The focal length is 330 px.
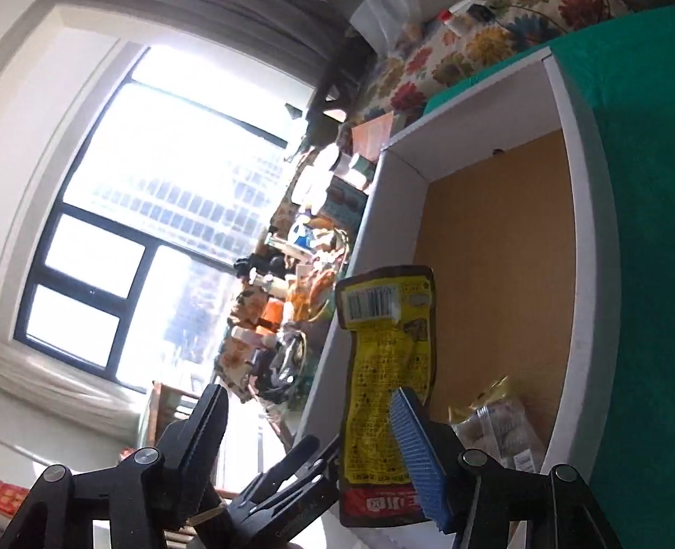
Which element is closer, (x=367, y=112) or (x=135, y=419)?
(x=367, y=112)

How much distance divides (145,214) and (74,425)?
2.162 m

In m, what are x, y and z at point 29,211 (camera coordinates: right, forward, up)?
(-2.721, 1.969, 0.673)

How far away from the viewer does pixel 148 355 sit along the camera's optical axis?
2.687m

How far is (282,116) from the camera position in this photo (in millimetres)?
3034

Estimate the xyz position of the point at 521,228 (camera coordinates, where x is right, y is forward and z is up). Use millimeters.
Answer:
(210, 333, 56)

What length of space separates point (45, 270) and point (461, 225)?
3357 millimetres

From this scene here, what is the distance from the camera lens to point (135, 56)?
96.66 inches

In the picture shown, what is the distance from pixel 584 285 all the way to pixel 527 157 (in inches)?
10.35

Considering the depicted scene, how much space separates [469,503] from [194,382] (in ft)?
10.868

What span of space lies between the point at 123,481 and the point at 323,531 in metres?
0.446

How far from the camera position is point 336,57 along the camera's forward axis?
142.2cm

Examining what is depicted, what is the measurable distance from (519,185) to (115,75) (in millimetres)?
3728

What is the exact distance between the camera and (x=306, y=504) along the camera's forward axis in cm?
17.3

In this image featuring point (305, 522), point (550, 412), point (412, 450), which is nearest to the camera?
point (412, 450)

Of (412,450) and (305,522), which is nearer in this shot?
(412,450)

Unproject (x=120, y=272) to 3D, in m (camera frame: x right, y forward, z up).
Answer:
(-1.984, 2.575, 0.062)

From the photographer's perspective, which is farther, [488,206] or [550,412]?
[488,206]

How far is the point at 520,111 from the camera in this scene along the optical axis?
310 mm

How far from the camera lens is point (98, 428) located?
2.207 metres

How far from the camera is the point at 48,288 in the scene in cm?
220.8

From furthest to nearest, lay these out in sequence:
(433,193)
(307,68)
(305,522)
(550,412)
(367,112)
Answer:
1. (307,68)
2. (367,112)
3. (433,193)
4. (550,412)
5. (305,522)

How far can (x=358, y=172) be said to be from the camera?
86.8cm
